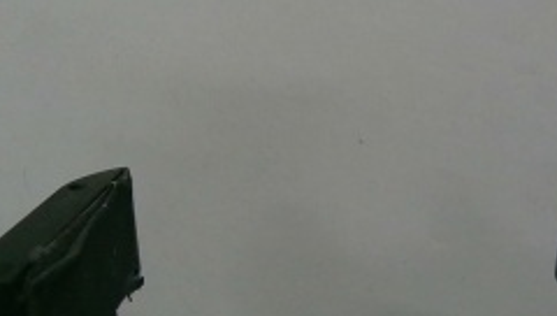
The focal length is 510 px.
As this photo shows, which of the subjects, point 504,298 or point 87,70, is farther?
point 87,70

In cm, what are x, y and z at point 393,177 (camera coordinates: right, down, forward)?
(3.5, 0.6, 15.1)

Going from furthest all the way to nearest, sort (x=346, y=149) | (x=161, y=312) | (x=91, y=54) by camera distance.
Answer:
(x=91, y=54) → (x=346, y=149) → (x=161, y=312)

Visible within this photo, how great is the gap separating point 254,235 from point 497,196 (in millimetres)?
73

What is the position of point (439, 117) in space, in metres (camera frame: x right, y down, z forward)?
(0.053, -0.013, 0.163)

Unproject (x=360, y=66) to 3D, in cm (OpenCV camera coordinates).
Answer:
(2.9, -3.2, 17.5)

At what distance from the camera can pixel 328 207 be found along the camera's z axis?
146 millimetres

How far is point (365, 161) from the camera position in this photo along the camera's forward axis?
15.4 cm

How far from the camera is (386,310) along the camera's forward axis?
12.9 centimetres

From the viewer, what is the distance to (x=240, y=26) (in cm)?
18.7

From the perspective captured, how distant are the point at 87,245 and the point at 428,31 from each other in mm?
150

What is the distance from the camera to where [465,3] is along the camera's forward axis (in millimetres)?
193

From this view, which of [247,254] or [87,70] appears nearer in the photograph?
[247,254]

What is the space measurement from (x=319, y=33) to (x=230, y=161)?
0.204ft

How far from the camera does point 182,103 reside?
0.167m

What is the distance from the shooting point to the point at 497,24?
0.186m

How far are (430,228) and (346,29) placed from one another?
8.2 centimetres

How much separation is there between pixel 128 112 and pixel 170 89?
16 mm

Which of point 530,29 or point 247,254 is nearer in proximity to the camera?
point 247,254

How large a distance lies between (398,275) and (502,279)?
2.9 centimetres

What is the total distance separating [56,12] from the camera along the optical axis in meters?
0.193

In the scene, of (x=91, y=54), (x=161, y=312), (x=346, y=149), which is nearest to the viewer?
(x=161, y=312)

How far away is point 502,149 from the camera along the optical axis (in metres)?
0.156
